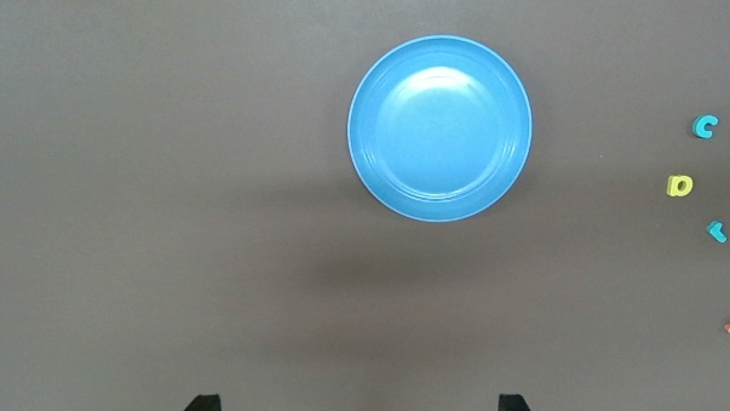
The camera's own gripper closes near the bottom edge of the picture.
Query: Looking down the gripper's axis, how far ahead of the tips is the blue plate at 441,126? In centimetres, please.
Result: 36.8
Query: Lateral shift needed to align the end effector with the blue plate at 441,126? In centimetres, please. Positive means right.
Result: +6.5
